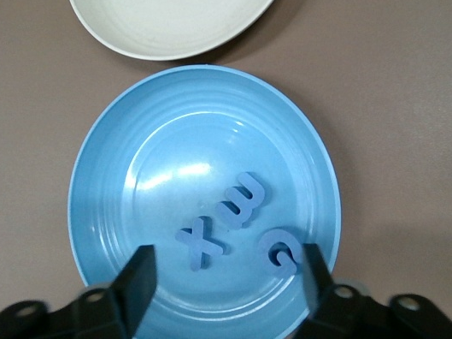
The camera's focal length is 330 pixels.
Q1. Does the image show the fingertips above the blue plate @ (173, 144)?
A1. no

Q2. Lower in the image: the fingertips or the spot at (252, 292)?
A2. the spot at (252, 292)

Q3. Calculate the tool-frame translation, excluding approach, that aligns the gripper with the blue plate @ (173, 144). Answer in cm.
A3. left: 5 cm, then up: 4 cm

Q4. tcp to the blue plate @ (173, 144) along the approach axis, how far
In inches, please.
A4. 4 in

